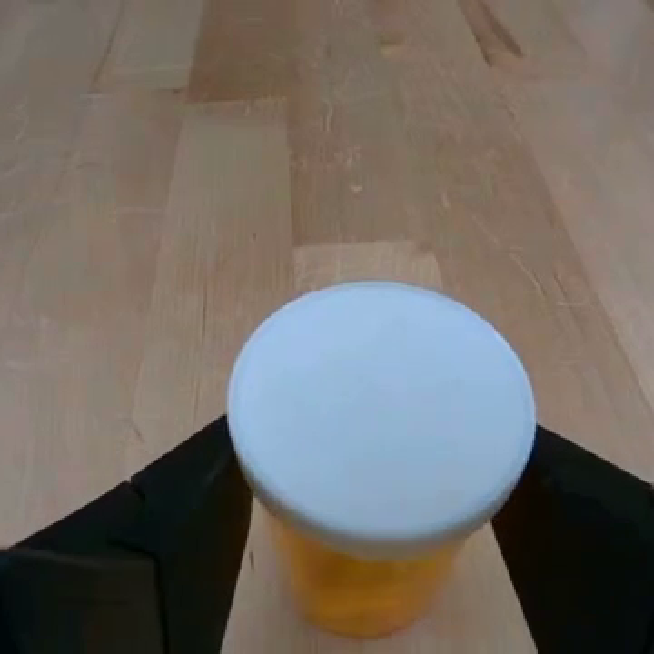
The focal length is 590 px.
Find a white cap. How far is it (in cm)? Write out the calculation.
Pixel: (382, 415)
Edge pixels: (244, 349), (514, 484)
Span in pixels = √((514 − 244)² + (484 − 349)²) = 302 px
Physical span ≈ 4.3 cm
Depth = focal length × physical span / span in pixels = 590 × 4.3 / 302 = 8.4 cm
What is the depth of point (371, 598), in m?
0.11
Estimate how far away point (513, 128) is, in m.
0.24
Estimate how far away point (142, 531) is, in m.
0.06
